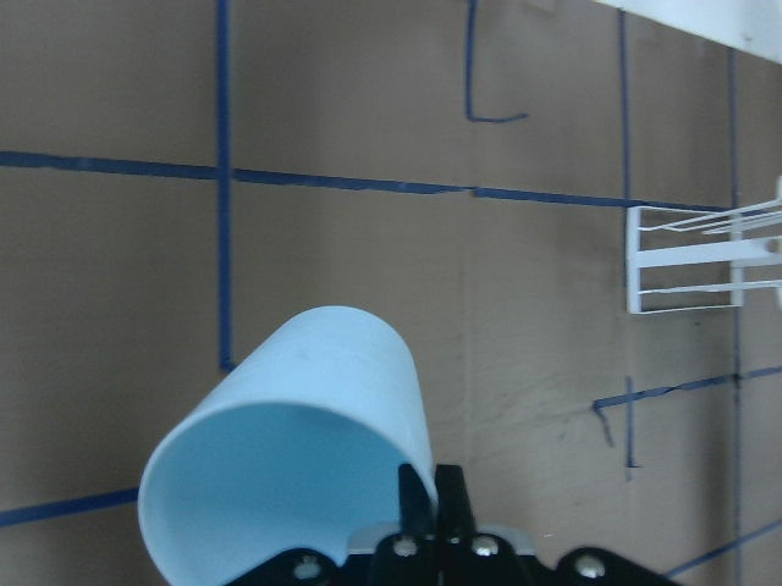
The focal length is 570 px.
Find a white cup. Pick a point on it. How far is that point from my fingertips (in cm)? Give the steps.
Where the fingertips would meet: pixel (438, 498), depth ≈ 16.0 cm
White cup: pixel (284, 463), depth ≈ 20.1 cm
Ahead = object depth − fingertip depth = 20.1 − 16.0 = 4.1 cm
Right of the fingertips ≈ -5.1 cm
Down from the fingertips ≈ 0.2 cm
Total distance = √(ahead² + right² + down²) = √(4.1² + (-5.1)² + 0.2²) = 6.5 cm
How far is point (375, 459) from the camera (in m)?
0.19
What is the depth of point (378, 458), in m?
0.19
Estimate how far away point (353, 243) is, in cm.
50.9
